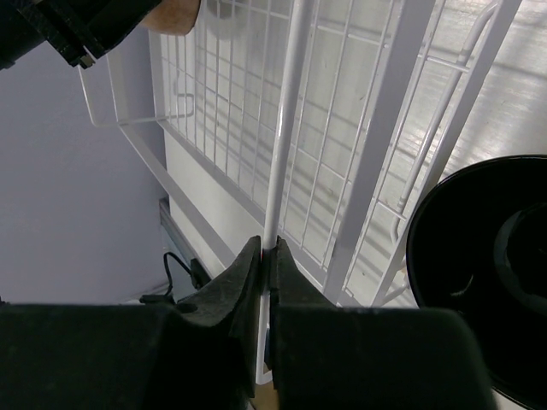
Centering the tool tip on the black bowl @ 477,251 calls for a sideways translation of 4.4 in right.
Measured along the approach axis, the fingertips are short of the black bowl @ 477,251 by 0.6 in.
